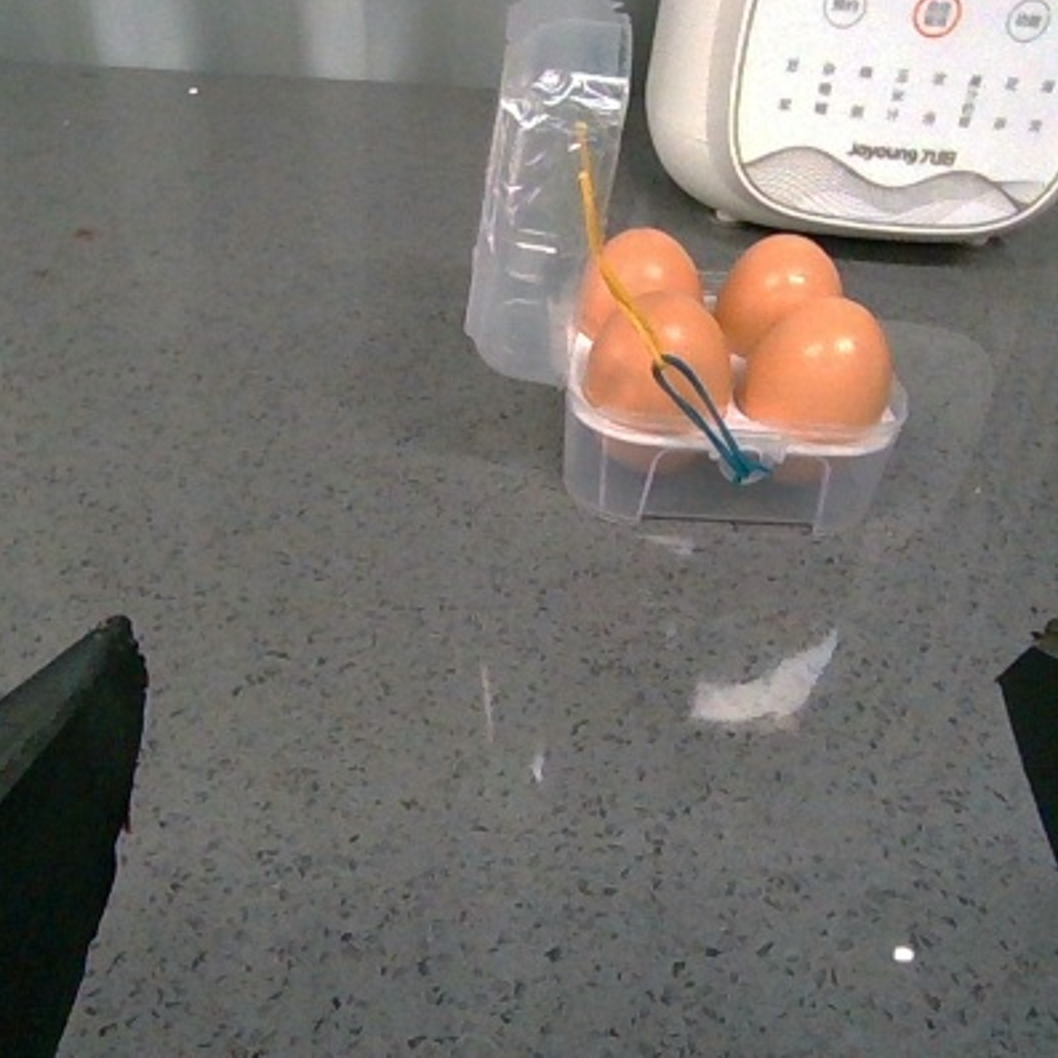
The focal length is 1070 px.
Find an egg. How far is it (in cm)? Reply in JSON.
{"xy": [816, 377], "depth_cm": 29.6}
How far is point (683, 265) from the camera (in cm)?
33.3
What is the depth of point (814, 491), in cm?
30.8
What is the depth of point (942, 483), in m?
0.344
